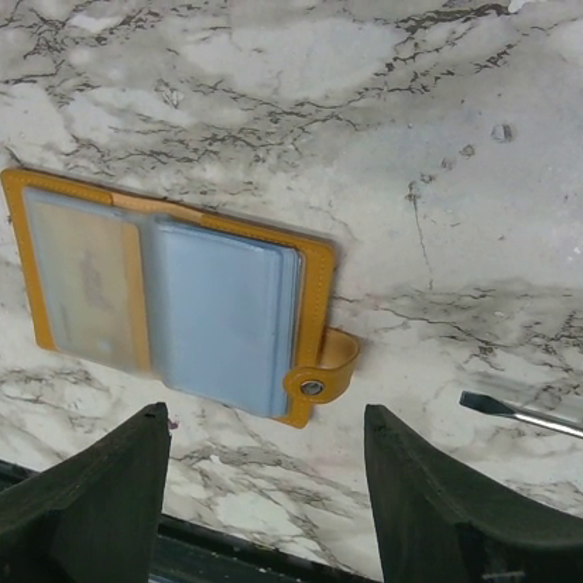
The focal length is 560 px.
**Question:** What is the current distance between the fingertips and the card holder at (199, 299)? Round it.
**Answer:** 11 cm.

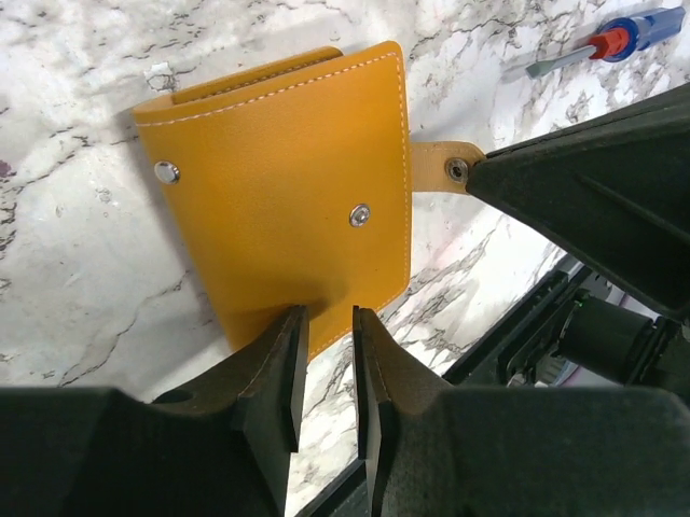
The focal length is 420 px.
**Question:** What is the current distance between the fingertips and the screwdriver at (621, 37)? Round it.
**Answer:** 24 cm.

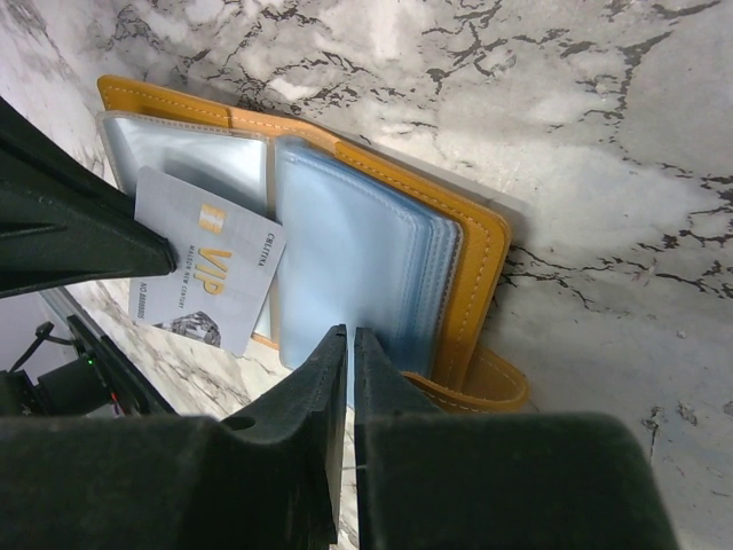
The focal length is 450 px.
**Question:** What is the current distance between the fingertips and the white-grey VIP card at (227, 246)? Round it.
**Answer:** 6 cm.

